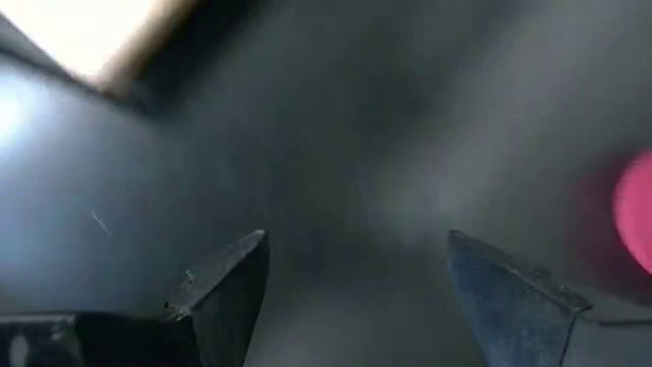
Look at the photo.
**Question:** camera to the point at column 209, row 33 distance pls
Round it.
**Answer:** That's 0.27 m.

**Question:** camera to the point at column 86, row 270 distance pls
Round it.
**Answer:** That's 0.26 m.

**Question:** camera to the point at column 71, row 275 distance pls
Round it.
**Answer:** That's 0.26 m.

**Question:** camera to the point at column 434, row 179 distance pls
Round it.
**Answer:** That's 0.24 m.

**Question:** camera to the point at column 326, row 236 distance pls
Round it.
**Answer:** That's 0.25 m.

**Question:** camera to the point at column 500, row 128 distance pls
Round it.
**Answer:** That's 0.24 m.

